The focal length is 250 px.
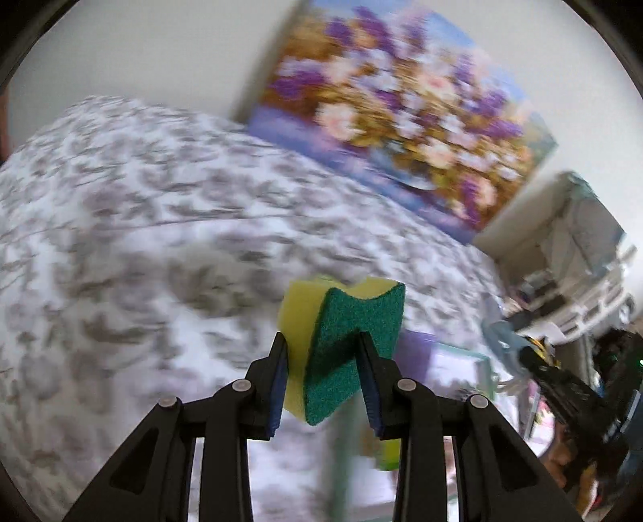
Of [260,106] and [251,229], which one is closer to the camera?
[251,229]

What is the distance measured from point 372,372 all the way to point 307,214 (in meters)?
0.301

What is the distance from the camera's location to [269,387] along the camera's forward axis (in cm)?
7.7

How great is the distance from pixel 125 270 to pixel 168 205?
0.104 m

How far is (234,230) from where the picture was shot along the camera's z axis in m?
0.281

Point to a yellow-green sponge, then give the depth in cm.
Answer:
(342, 349), 11.3 cm

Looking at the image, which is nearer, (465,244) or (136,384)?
(136,384)

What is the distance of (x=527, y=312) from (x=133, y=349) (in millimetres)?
655

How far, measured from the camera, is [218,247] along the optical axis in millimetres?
267

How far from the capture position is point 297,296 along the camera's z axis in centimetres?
11.0

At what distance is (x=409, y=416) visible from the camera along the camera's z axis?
63 mm

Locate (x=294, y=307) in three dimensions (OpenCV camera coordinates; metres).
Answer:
(-0.011, 0.014, 0.108)

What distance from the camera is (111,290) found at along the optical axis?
0.184m

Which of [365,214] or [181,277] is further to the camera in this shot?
[365,214]

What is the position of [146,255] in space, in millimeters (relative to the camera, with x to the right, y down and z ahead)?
(-189, -23, 219)

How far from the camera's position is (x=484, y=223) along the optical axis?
0.516 metres

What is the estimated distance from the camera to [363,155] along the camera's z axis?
17.04 inches

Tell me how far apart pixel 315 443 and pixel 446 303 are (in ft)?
1.102
